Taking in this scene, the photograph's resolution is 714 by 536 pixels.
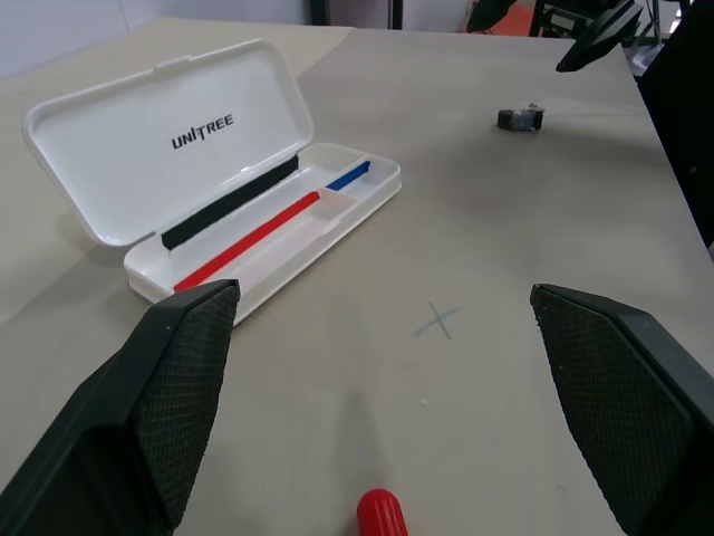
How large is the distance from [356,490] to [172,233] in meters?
0.195

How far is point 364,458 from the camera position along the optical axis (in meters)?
0.186

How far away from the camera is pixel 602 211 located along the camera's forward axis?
1.033 ft

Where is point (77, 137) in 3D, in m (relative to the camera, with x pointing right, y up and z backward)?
(-0.160, 0.075, -0.251)

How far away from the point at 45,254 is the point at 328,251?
7.65 inches

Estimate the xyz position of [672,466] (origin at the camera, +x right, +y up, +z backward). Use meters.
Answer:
(0.043, -0.027, -0.060)

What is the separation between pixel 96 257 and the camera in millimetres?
293

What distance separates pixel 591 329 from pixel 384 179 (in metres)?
0.279

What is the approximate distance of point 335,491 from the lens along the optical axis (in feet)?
0.579

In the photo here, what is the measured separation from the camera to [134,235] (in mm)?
271

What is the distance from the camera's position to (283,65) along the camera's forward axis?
35.0 cm

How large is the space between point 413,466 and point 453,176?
0.238 meters

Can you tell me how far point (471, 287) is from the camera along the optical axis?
0.854ft

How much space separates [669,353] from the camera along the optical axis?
0.218 feet

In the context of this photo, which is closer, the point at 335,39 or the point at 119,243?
the point at 119,243

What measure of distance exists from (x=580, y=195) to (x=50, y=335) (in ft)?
1.189

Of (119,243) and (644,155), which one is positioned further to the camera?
(644,155)

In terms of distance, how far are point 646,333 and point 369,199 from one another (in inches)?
9.59

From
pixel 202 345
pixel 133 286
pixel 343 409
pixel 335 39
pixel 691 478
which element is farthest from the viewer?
pixel 335 39

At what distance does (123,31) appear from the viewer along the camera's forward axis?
28.95 inches

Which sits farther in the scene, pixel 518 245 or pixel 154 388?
pixel 518 245

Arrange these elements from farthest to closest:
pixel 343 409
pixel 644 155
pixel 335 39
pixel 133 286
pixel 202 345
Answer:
1. pixel 335 39
2. pixel 644 155
3. pixel 133 286
4. pixel 343 409
5. pixel 202 345

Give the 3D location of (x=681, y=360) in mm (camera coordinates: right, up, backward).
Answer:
(49, -14, -65)
